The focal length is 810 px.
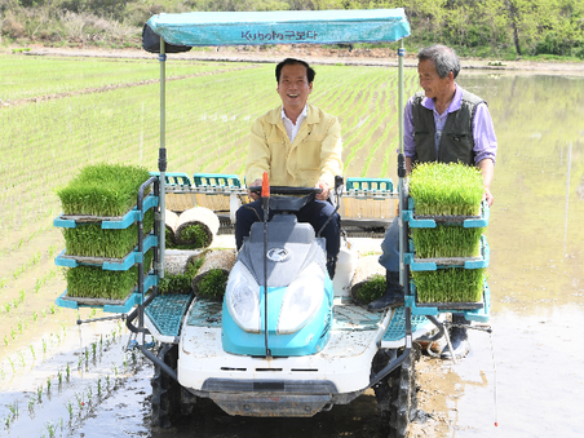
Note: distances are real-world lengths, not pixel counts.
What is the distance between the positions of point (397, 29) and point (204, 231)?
2.45m

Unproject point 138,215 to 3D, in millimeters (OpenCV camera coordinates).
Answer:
(-840, -21, 4469)

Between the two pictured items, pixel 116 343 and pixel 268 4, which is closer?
pixel 116 343

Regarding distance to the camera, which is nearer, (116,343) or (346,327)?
(346,327)

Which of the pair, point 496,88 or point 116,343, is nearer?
point 116,343

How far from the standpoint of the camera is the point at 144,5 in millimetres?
74691

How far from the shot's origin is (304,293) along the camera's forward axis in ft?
13.5

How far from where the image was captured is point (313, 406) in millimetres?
3945

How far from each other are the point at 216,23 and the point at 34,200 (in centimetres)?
701

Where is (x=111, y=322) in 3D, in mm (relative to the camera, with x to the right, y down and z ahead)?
(-1408, 807, 6362)

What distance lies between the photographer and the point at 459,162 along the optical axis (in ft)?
15.7

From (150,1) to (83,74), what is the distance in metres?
49.1

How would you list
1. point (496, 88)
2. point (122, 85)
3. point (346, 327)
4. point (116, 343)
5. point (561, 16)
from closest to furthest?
point (346, 327)
point (116, 343)
point (122, 85)
point (496, 88)
point (561, 16)

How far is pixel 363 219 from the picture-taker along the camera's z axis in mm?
6900

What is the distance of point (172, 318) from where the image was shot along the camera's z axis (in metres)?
4.68

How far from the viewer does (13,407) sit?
4.78 m

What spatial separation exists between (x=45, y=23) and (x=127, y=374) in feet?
201

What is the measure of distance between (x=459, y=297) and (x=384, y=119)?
1676cm

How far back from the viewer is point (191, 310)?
4.75 meters

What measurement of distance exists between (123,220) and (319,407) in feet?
4.53

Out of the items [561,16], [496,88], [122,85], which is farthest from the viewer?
[561,16]

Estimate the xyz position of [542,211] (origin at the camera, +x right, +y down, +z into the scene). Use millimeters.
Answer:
(3167, -98, 10290)

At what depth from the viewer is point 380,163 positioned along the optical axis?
1402 centimetres
